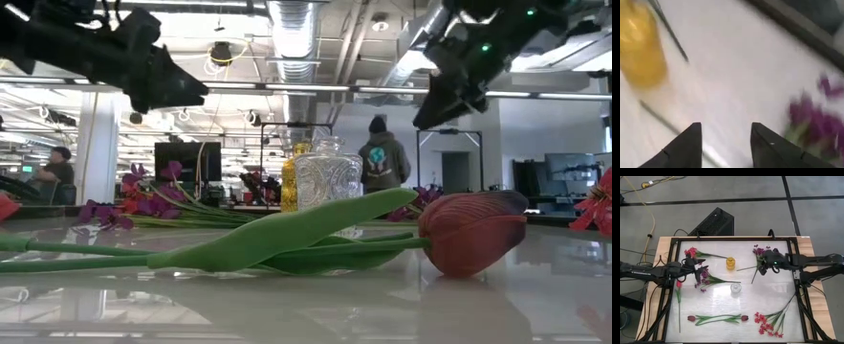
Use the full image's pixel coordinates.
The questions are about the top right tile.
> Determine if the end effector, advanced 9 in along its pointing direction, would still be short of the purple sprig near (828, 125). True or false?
False
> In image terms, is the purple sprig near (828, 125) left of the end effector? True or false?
False
